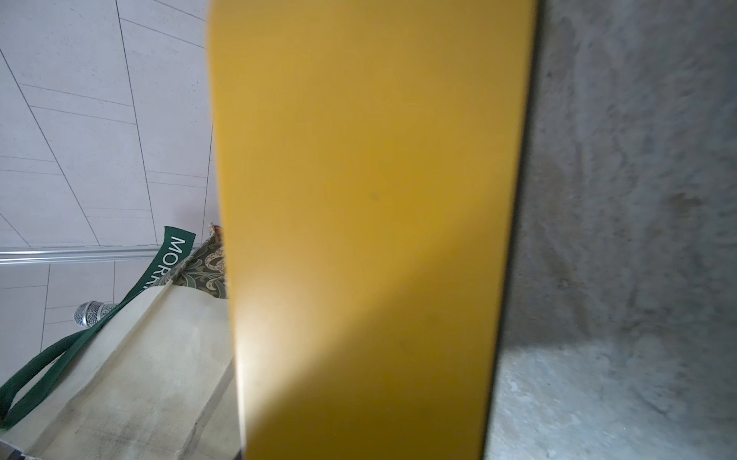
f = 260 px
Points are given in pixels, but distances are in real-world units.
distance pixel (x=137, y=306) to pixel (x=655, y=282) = 38 centimetres
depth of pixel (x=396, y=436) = 6 centimetres
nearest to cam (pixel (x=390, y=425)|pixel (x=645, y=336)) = pixel (x=390, y=425)
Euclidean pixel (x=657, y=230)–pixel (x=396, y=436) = 11 centimetres
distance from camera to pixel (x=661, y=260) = 9 centimetres
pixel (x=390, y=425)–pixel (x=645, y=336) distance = 10 centimetres
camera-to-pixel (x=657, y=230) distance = 9 centimetres
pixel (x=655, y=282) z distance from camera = 9 centimetres
